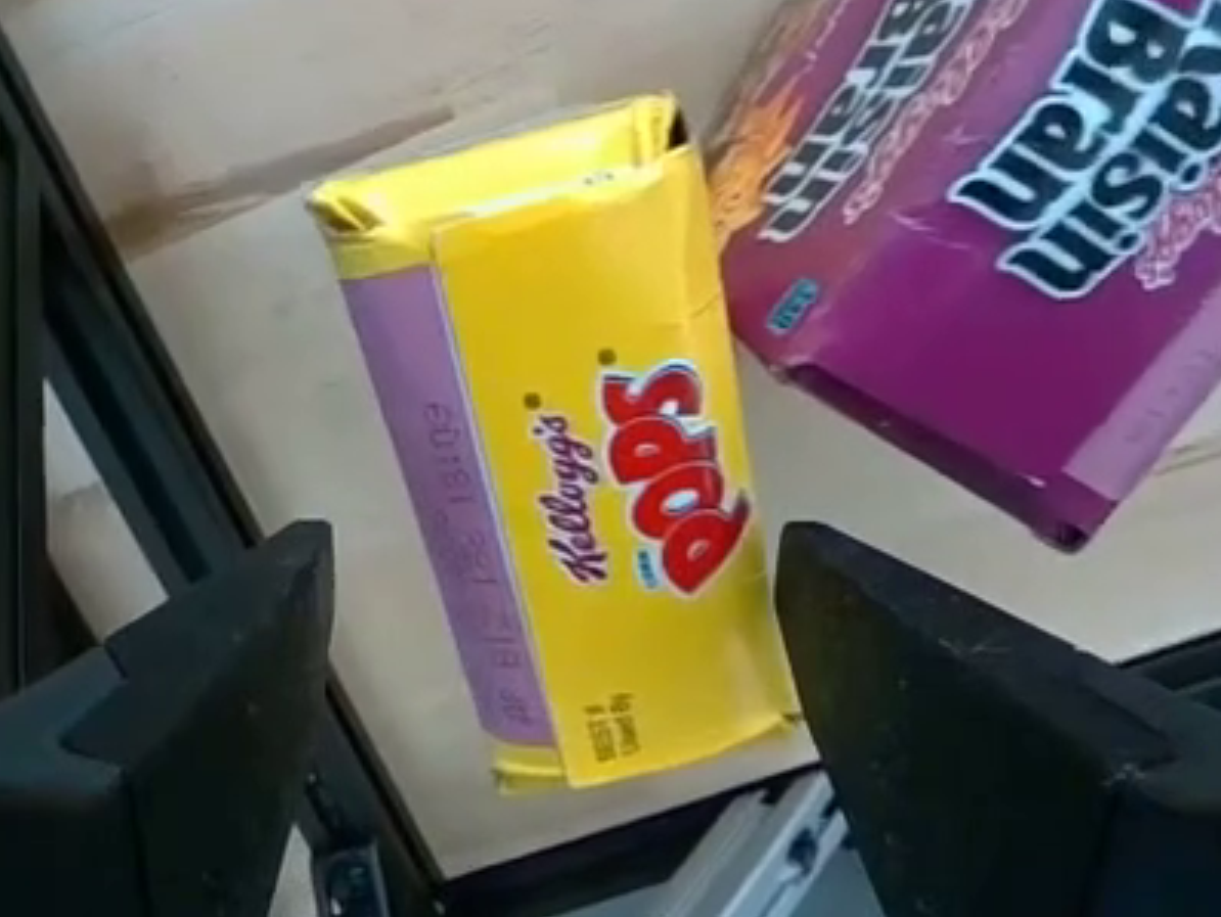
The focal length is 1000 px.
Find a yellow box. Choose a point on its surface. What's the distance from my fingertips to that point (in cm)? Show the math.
Where the fingertips would meet: pixel (571, 572), depth ≈ 11.0 cm
Yellow box: pixel (523, 249), depth ≈ 10.0 cm
Forward = object depth − fingertip depth = 10.0 − 11.0 = -1.0 cm
Right of the fingertips ≈ -0.6 cm
Down from the fingertips ≈ -3.4 cm
Total distance = √(forward² + right² + down²) = √((-1.0)² + (-0.6)² + (-3.4)²) = 3.6 cm
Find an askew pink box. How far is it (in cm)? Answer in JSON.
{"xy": [1096, 87], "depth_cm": 9.7}
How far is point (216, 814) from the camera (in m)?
0.071
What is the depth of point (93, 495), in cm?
25.2
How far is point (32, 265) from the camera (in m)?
0.196
